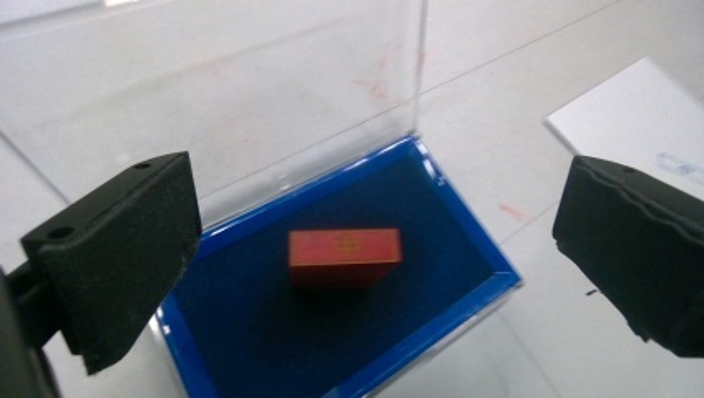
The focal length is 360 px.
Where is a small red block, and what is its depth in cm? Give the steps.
Pixel: (346, 256)
Opposite edges: (289, 259), (400, 257)
Size in the image = √((400 - 289)² + (259 - 257)²) = 111 px
Actual size ≈ 3.2 cm
Distance from the camera = focal length · actual size / size in the image = 360 · 3.2 / 111 = 10.4 cm
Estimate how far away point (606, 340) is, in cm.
16.3
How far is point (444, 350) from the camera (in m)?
0.152
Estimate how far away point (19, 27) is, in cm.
18.6
